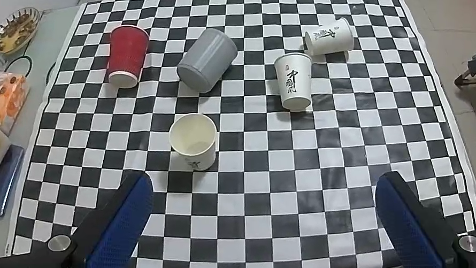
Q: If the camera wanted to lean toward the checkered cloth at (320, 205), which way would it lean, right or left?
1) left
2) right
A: 2)
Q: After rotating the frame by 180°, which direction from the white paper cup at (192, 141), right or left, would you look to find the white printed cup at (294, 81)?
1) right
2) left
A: 2)
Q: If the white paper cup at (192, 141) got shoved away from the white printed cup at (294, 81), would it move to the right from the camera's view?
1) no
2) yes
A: 1)
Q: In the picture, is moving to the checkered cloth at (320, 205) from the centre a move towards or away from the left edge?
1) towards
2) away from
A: 2)
